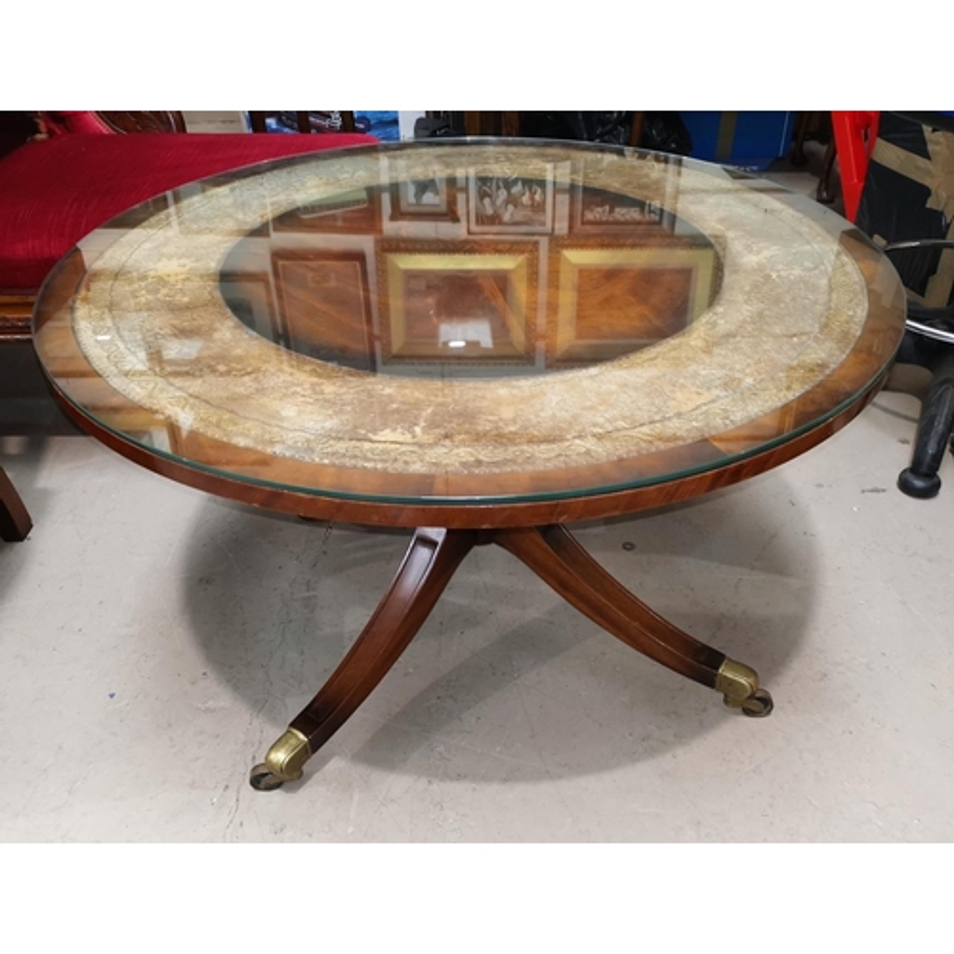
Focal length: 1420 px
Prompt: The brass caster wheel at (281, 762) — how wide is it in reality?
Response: ~0.04 metres.

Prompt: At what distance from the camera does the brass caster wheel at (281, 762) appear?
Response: ~1.48 metres.

